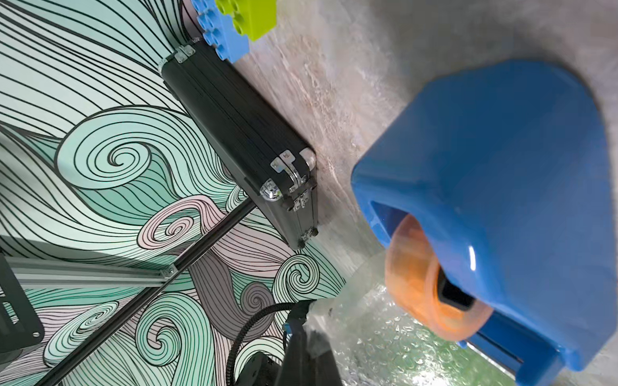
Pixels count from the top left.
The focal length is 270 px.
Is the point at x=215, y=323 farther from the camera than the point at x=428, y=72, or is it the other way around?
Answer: point at x=215, y=323
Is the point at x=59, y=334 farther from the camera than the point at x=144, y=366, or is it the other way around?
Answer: point at x=144, y=366
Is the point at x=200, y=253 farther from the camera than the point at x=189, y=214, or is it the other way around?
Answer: point at x=200, y=253
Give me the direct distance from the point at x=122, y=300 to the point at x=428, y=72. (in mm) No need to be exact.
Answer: 880
